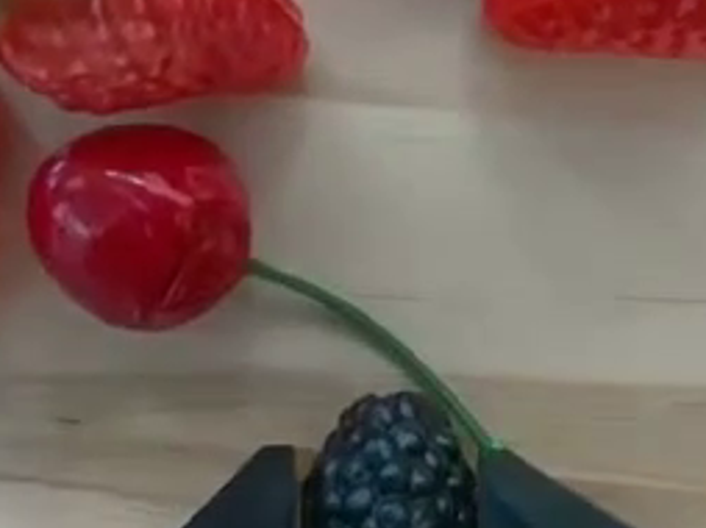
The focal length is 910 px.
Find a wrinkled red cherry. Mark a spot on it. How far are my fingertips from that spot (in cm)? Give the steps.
Where the fingertips would meet: pixel (414, 493), depth ≈ 10.9 cm
Wrinkled red cherry: pixel (137, 193), depth ≈ 9.9 cm
Ahead = object depth − fingertip depth = 9.9 − 10.9 = -1.0 cm
Right of the fingertips ≈ -3.1 cm
Down from the fingertips ≈ -3.4 cm
Distance = √(ahead² + right² + down²) = √((-1.0)² + (-3.1)² + (-3.4)²) = 4.7 cm
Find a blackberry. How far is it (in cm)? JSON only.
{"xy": [390, 521], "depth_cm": 9.8}
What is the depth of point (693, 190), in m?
0.11
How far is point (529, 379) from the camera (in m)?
0.11
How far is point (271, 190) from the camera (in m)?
0.11
